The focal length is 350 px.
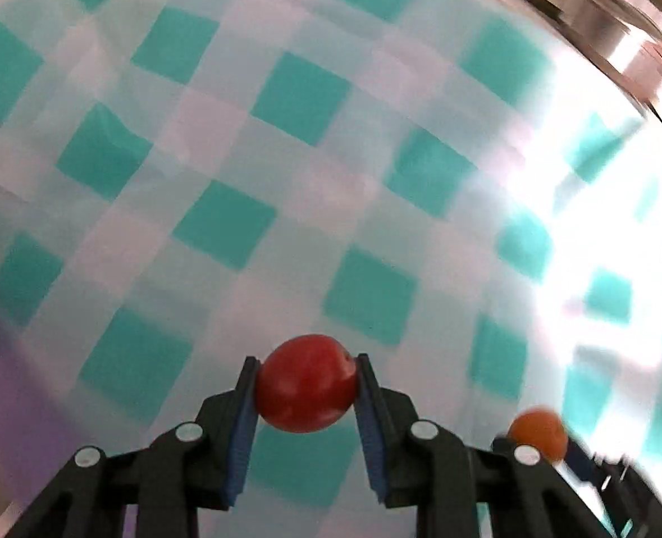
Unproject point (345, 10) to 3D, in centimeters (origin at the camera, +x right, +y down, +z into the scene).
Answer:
(1.4, -18.2, 19.4)

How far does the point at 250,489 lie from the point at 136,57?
282 millimetres

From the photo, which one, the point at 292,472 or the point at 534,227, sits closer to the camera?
the point at 292,472

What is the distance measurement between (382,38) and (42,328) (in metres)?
0.290

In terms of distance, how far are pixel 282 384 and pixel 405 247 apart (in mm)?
154

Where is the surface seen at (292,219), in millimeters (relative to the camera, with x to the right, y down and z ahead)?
(-25, -32, 221)

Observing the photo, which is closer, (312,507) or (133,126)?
(312,507)

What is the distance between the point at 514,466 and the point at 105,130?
0.866ft

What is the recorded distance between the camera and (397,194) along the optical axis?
244 mm

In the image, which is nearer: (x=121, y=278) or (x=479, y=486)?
(x=479, y=486)

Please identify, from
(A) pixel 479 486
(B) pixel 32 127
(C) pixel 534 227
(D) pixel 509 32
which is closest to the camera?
(A) pixel 479 486

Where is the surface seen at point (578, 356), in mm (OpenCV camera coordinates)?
(215, 72, 235)

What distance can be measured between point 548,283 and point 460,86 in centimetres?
17.6

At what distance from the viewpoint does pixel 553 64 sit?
185 millimetres

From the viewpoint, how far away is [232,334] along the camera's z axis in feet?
0.590

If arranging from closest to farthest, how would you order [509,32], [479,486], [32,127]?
1. [479,486]
2. [32,127]
3. [509,32]

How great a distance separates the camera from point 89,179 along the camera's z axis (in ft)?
0.616

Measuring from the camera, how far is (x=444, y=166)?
0.245 meters

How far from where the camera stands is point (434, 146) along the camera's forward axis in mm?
239

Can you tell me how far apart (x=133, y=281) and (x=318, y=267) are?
112 mm

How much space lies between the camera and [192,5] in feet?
0.620

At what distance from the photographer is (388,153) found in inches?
9.44

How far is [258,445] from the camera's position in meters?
0.158
